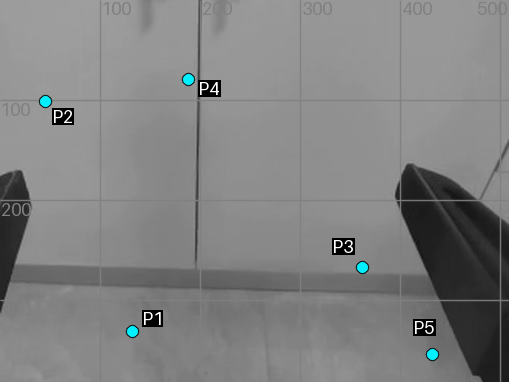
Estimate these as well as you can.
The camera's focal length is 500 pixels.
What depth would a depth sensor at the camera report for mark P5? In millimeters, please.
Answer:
~899 millimetres
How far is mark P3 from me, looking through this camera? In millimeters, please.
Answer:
~851 millimetres
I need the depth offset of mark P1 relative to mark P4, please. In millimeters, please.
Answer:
~281 millimetres
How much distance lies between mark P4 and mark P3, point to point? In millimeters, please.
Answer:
~439 millimetres
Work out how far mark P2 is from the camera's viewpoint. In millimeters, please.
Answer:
~605 millimetres
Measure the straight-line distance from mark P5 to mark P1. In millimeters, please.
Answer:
~522 millimetres
